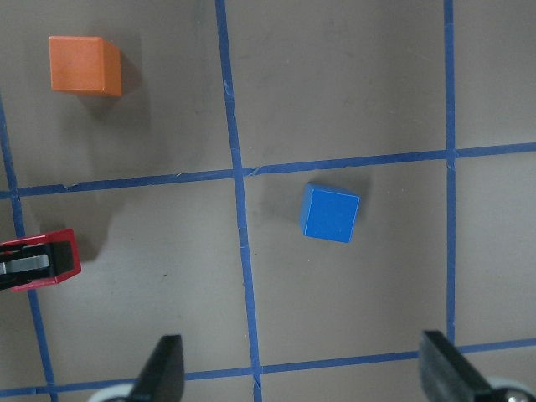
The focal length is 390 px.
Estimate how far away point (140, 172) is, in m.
0.423
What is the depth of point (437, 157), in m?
0.431
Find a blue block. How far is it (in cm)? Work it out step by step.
Pixel: (330, 208)
Opposite edges: (324, 239), (333, 188)
Apparent size = √((333 − 324)² + (239 − 188)²) = 52 px
True size ≈ 5.2 cm
Distance = focal length × true size / apparent size = 390 × 5.2 / 52 = 39.0 cm
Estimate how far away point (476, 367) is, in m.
0.477
